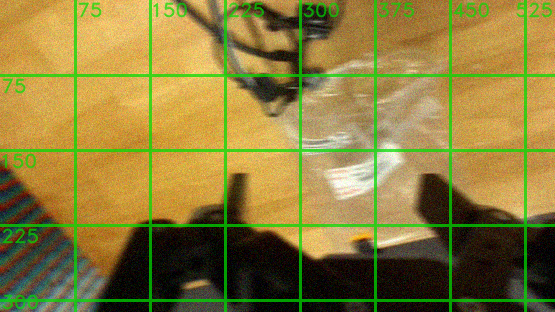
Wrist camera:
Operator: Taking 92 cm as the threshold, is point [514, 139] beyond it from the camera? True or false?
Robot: False
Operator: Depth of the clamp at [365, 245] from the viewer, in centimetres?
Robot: 49.9 cm
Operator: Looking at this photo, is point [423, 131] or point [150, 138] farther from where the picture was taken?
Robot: Point [150, 138]
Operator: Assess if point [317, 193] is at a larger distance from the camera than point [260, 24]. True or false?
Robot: True
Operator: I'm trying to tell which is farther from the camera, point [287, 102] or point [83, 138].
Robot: Point [83, 138]
